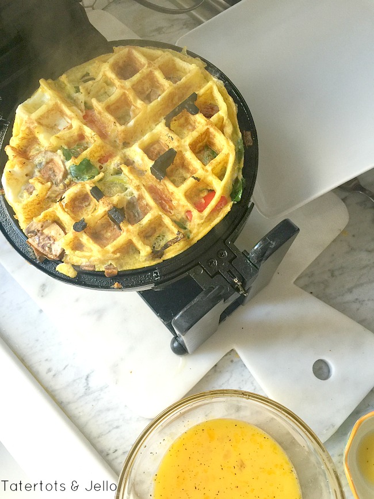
The width of the charred black bit @ 182,106 is 10 millimetres.
The estimated length of the charred black bit @ 182,106 is 29 millimetres.
